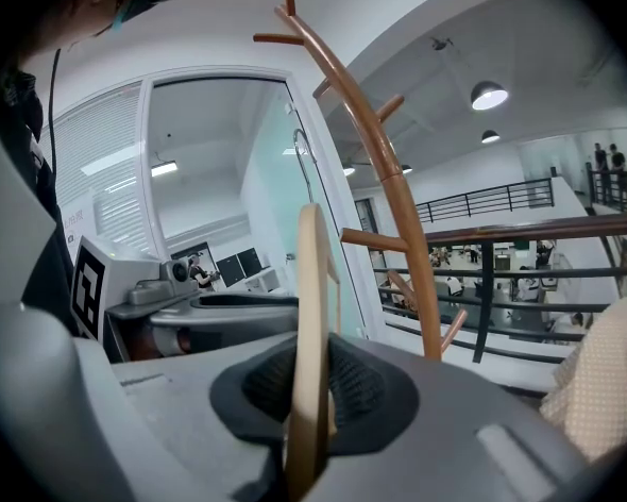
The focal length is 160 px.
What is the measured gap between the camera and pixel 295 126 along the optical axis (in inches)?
38.88

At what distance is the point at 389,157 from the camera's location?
0.174 m

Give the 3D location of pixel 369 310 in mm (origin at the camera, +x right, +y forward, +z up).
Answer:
(417, 1122, -443)

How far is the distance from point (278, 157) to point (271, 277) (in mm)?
2215

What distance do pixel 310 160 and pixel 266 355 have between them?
1.149 metres

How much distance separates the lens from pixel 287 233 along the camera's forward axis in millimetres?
1741

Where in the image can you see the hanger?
(309, 302)

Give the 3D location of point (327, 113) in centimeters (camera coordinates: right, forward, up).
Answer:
(11.9, 116.8, 122.1)

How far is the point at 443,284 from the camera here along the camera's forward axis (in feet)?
17.368

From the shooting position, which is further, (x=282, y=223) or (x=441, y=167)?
(x=441, y=167)

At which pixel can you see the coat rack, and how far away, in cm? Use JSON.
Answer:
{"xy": [397, 211], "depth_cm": 18.9}

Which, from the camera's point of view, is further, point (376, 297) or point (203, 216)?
point (203, 216)

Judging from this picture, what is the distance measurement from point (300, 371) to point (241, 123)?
3.422 metres

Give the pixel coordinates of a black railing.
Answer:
(530, 270)

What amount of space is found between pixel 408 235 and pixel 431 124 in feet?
21.901

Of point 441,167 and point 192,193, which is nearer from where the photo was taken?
point 192,193

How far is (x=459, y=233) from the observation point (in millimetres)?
666

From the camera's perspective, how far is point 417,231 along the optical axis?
0.609ft

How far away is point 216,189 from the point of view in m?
3.357

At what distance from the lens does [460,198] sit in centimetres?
460.4
